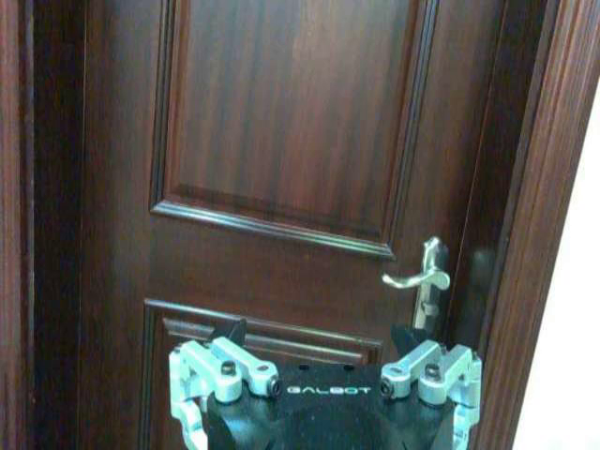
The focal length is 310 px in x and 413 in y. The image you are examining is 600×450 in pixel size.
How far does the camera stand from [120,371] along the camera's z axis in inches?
23.07

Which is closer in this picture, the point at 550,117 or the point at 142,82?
the point at 550,117

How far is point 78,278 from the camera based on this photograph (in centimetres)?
54.3

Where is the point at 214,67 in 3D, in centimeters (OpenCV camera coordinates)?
(-15.6, -20.6, 52.8)

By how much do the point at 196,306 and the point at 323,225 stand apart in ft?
0.868

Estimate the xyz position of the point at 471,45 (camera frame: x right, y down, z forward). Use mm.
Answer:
(285, -231, 523)

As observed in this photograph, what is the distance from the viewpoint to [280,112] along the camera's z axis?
1.770 ft

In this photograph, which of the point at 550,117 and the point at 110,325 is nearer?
the point at 550,117

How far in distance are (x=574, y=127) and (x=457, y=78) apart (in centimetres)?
17.6

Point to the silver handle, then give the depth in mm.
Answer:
[417, 279], 527 mm

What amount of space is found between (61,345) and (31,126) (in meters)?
0.279

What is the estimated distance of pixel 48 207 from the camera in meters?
0.469

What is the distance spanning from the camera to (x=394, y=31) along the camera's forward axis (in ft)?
1.715

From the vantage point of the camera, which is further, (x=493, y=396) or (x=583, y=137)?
(x=493, y=396)

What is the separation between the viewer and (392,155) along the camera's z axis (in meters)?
0.549

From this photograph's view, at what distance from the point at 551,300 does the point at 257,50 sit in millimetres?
570

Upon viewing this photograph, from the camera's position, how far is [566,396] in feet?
1.645

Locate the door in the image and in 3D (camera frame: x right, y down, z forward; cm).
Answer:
(281,141), at (-4.1, -11.3, 54.6)

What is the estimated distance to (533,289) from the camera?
1.492 feet
